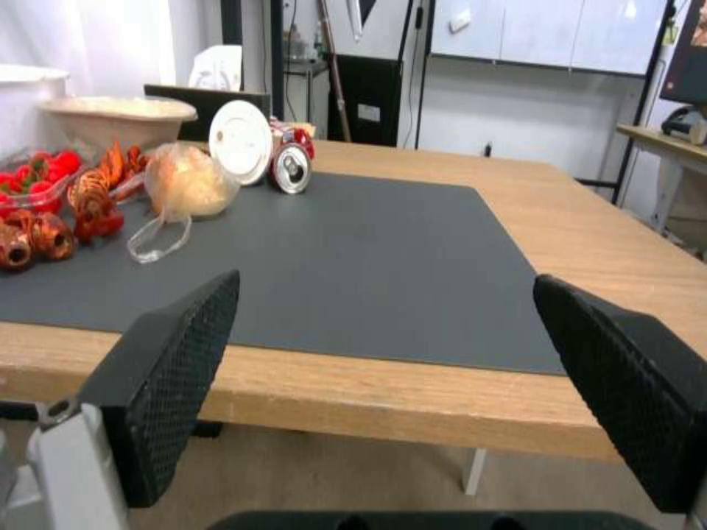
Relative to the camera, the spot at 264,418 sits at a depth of 9 in.
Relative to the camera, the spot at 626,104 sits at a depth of 105 in.
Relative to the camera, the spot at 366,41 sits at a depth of 102 in.
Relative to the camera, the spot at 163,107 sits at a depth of 24 in.
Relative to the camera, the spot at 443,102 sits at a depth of 109 in.
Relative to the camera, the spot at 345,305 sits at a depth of 12 in.
